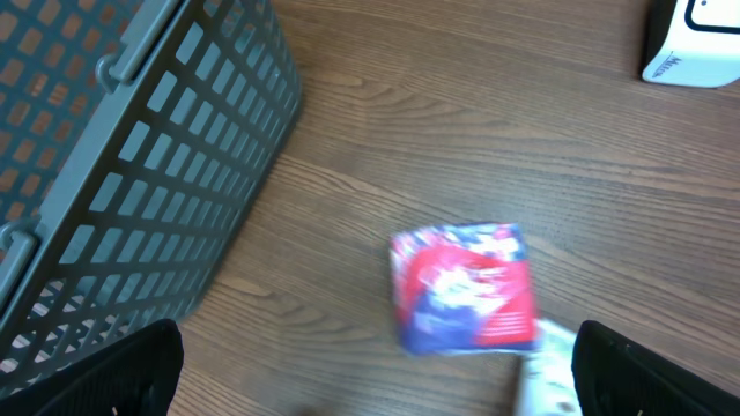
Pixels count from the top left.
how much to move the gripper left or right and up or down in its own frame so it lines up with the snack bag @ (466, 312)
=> right: 9.0 centimeters / down: 17.0 centimeters
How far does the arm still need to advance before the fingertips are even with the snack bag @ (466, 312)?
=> 20.3 centimeters
